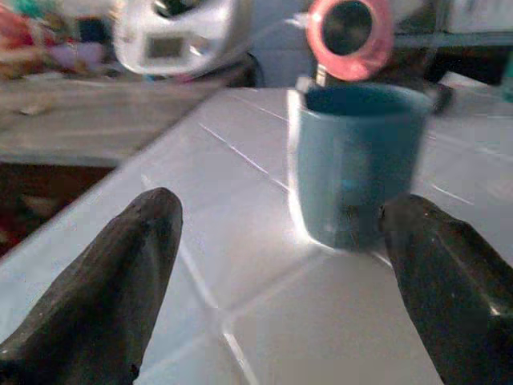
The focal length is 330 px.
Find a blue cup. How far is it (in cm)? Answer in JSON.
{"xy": [355, 135], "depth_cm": 15.8}
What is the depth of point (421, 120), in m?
0.16
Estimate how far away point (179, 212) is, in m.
0.10
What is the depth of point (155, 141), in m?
0.39
